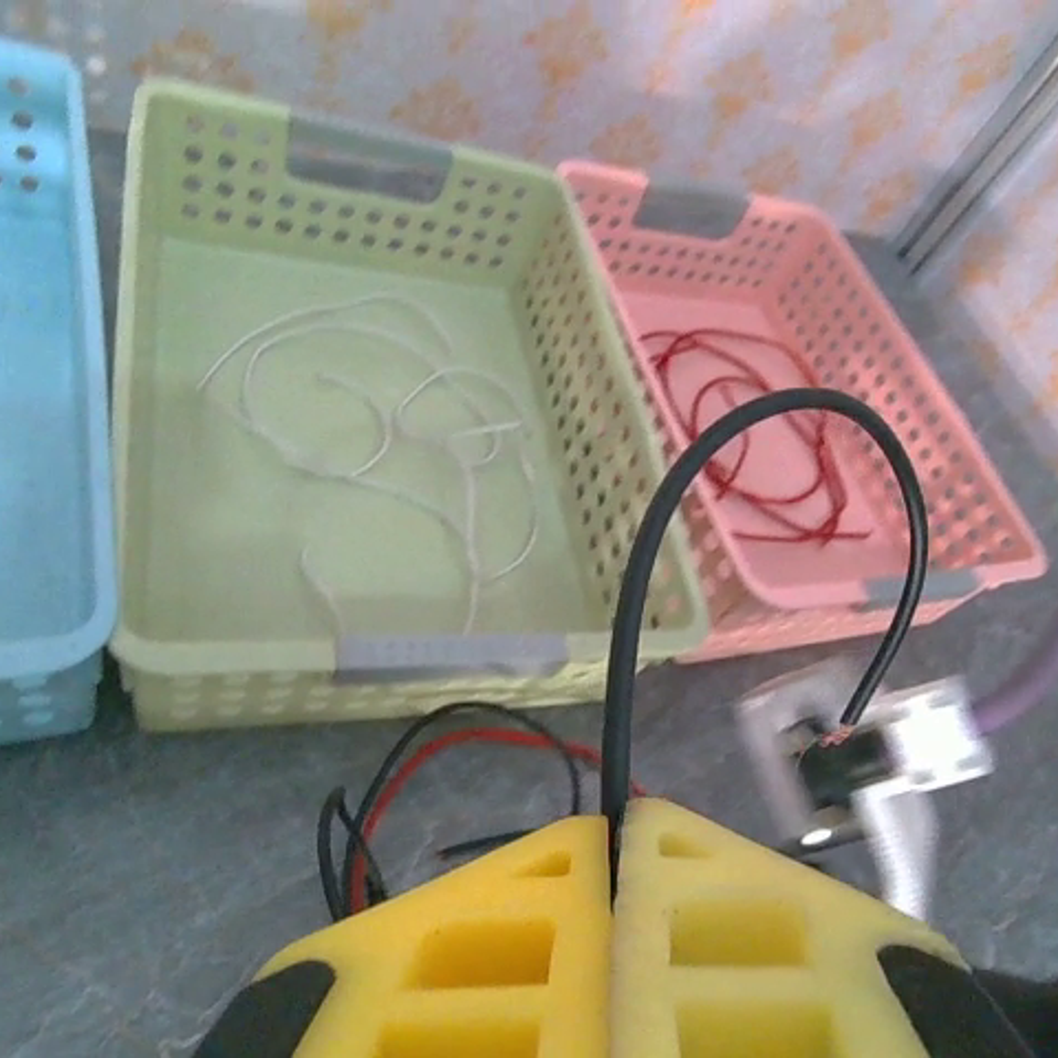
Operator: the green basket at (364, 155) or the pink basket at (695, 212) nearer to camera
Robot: green basket
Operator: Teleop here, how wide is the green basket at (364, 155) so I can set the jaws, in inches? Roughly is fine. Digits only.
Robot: 8
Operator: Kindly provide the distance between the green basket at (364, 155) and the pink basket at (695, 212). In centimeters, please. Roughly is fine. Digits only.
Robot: 21
